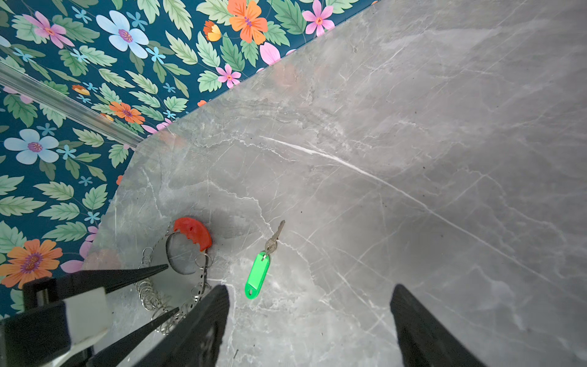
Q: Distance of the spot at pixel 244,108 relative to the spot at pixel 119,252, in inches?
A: 15.5 inches
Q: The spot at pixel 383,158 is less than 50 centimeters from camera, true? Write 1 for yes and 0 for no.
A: 1
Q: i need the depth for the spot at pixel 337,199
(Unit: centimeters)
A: 22.7 centimeters
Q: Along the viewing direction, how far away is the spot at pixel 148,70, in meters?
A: 0.499 meters
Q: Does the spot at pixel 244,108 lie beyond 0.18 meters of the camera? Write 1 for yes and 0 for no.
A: 1
